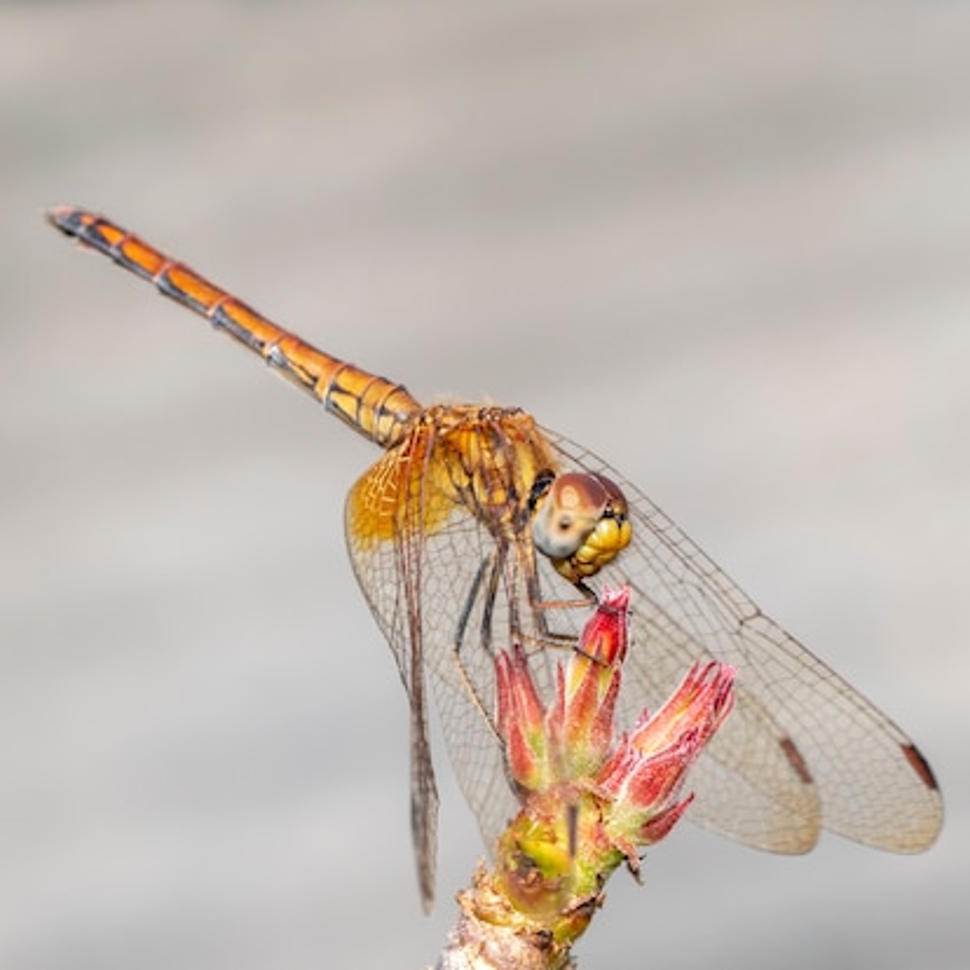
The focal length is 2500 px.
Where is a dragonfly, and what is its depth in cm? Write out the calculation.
Position in the image: (533, 579)
Opposite edges: (55, 221), (926, 846)
Size in the image = sqrt((926 - 55)^2 + (846 - 221)^2) = 1072 px
Physical size ≈ 4.7 cm
Depth = focal length * physical size / size in the image = 2500 * 4.7 / 1072 = 11.0 cm
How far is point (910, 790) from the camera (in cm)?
10.9
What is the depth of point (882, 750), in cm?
11.0
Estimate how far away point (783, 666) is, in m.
0.111
